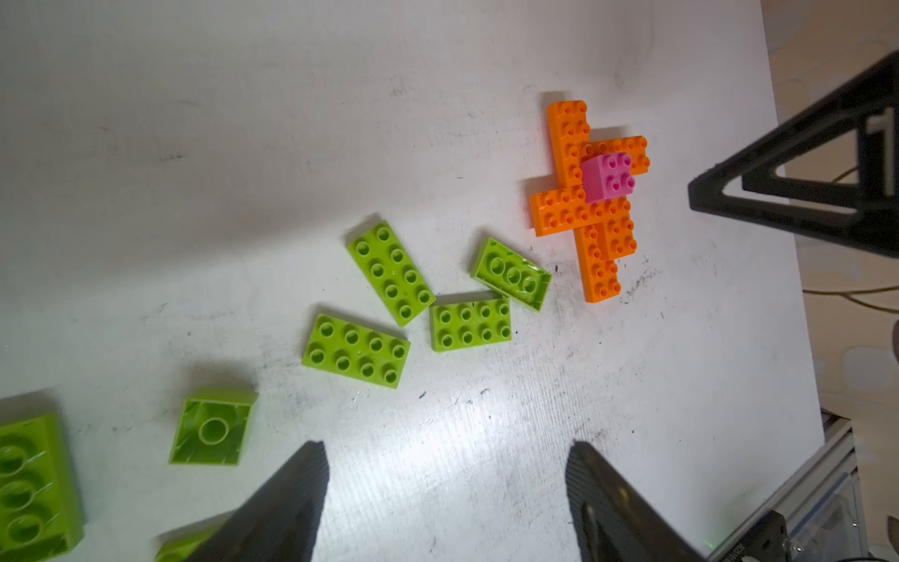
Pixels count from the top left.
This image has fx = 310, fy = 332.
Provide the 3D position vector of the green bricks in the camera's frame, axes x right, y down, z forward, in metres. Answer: -0.058, 0.043, 0.202
